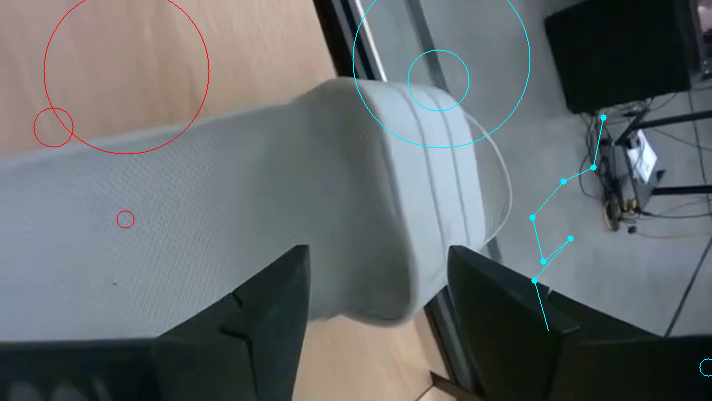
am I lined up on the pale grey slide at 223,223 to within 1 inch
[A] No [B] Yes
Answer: A
